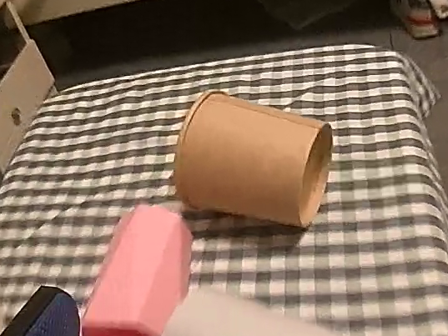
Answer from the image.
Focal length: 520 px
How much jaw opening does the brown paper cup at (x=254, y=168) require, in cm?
7.5 cm

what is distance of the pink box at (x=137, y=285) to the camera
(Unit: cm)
28.0 cm

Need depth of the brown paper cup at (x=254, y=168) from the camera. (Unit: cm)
32.2 cm

